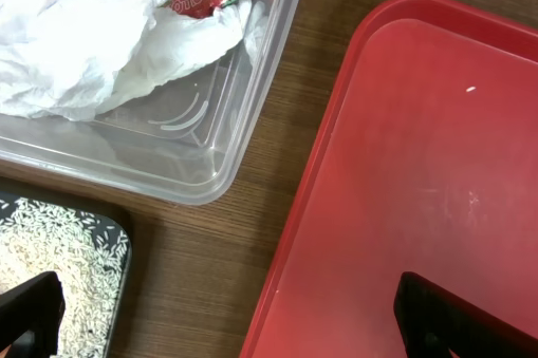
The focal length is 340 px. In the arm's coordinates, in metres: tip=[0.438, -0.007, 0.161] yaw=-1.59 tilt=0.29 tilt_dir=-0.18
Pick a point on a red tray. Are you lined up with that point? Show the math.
Red tray: pixel (432, 199)
Going straight down, the gripper lands at: (220, 175)
Error right in the picture ≈ 0.170 m
Error up in the picture ≈ -0.019 m
Picture right, in the arm's axes = (cos(yaw), sin(yaw)) = (cos(-1.59), sin(-1.59)) = (-0.019, -1.000)
Picture up, in the arm's axes = (-sin(yaw), cos(yaw)) = (1.000, -0.019)
Move = error right * picture right + error up * picture up = 0.170 * (-0.019, -1.000) + (-0.019) * (1.000, -0.019) = (-0.022, -0.170) m
New position = tip + move = (0.438, -0.007) + (-0.022, -0.170) = (0.416, -0.177) m
Length of the move = sqrt((-0.022)^2 + (-0.170)^2) = 0.171 m
Lined up (within 0.02 m)? 0.171 >= 0.02, so no
